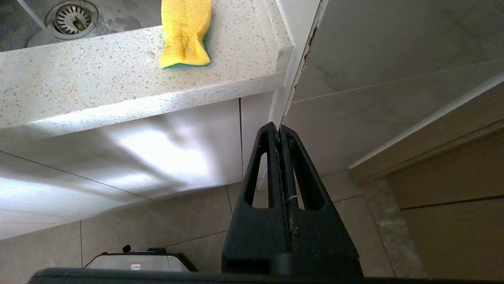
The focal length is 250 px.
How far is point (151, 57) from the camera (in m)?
0.311
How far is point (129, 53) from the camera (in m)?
0.312
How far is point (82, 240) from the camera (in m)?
1.095
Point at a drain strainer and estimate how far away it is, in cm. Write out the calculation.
Position in the image: (72, 17)
Edges: (54, 19), (91, 19)
Apparent size = 91 - 54 = 37 px
Physical size ≈ 8.9 cm
Depth = focal length × physical size / apparent size = 250 × 8.9 / 37 = 60.1 cm
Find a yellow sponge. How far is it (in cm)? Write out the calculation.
Position in the image: (186, 14)
Edges: (163, 33), (205, 34)
Apparent size = √((205 - 163)² + (34 - 33)²) = 42 px
Physical size ≈ 5.0 cm
Depth = focal length × physical size / apparent size = 250 × 5.0 / 42 = 29.8 cm
